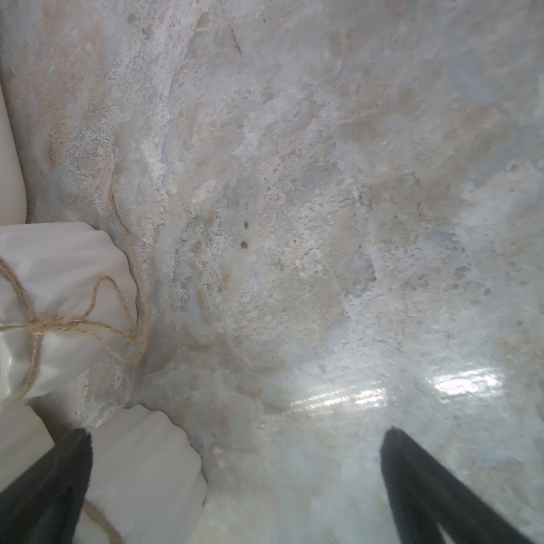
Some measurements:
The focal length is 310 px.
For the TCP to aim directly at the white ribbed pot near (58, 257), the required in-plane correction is eleven centimetres to the left and two centimetres up.
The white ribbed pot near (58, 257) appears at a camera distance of seventeen centimetres.
